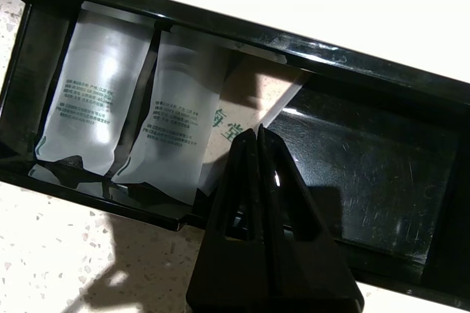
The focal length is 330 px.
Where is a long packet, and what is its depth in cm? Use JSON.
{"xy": [110, 40], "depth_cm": 14.3}
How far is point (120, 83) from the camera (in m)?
0.144
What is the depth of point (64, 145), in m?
0.141
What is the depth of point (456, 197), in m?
0.154
